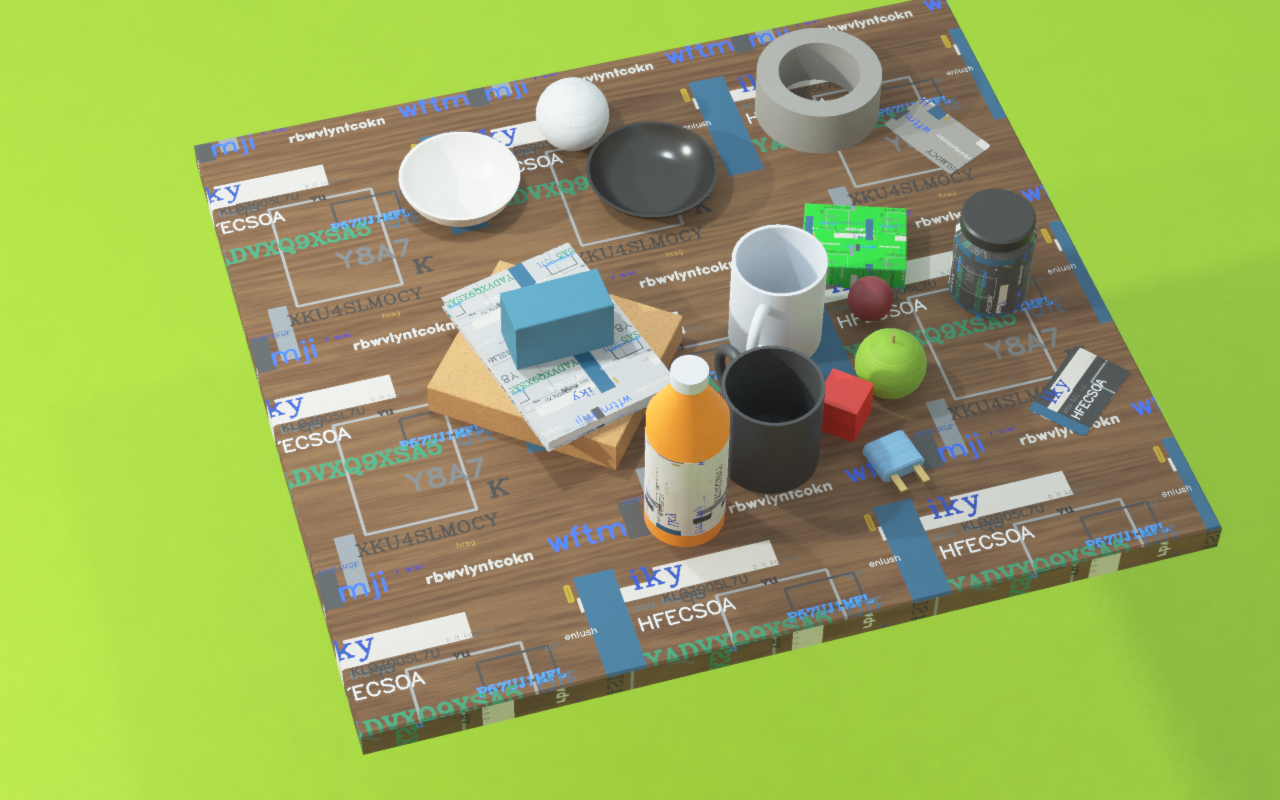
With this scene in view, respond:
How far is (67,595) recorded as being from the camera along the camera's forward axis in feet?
10.75

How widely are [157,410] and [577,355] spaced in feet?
3.40

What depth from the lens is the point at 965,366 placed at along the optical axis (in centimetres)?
259.0

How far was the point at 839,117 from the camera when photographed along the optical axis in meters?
2.72

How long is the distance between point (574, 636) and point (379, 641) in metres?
0.16

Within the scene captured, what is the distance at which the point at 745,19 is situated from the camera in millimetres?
3860

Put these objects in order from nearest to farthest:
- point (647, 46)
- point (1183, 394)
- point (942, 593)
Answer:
point (942, 593), point (1183, 394), point (647, 46)

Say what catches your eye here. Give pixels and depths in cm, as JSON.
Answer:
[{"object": "card", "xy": [937, 135], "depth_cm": 276.4}, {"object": "charger", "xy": [895, 459], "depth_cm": 250.6}]

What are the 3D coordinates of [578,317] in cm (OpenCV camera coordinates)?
(-5.1, -6.9, 249.8)

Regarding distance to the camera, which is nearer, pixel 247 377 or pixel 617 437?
pixel 617 437

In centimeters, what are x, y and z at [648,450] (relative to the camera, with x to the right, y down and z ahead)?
(0.7, 4.1, 239.9)

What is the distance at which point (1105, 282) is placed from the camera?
11.746 ft

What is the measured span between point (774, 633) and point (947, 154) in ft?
1.84

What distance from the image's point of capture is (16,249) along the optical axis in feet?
11.80

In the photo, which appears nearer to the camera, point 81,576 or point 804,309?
point 804,309

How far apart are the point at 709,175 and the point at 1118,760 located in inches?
33.91

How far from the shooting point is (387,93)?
12.364 feet

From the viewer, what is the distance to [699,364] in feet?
7.69
